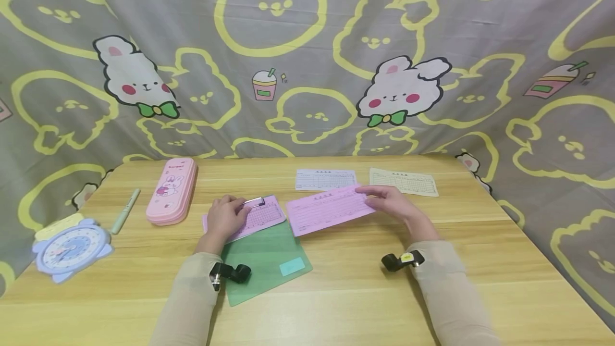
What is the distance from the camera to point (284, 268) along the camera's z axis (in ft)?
1.38

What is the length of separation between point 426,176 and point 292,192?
37.2 cm

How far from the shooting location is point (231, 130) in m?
0.59

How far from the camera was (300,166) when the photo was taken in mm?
651

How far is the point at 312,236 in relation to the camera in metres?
0.48

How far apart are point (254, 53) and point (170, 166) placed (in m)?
0.37

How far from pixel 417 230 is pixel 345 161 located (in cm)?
32.0

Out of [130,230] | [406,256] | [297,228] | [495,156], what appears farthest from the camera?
[495,156]

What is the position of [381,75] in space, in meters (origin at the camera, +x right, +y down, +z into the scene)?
(0.168, -0.245, 0.503)

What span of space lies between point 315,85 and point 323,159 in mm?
242

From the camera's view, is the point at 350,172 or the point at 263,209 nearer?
the point at 263,209

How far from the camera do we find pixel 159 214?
46.8 cm

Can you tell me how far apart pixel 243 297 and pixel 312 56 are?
53.0cm

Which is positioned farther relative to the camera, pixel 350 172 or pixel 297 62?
pixel 350 172

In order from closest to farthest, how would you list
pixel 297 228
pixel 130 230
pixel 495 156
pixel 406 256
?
pixel 406 256
pixel 297 228
pixel 130 230
pixel 495 156

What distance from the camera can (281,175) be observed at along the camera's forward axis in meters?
0.62

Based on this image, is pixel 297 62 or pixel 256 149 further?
pixel 256 149

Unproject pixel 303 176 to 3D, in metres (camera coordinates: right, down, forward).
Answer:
(-0.010, 0.008, 0.616)

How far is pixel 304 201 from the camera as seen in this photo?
0.48 meters

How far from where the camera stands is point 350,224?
1.639ft

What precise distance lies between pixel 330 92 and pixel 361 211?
31.3cm

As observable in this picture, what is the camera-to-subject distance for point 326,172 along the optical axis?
62.9 cm

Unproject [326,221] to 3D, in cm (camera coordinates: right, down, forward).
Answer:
(3.7, 10.5, 44.8)
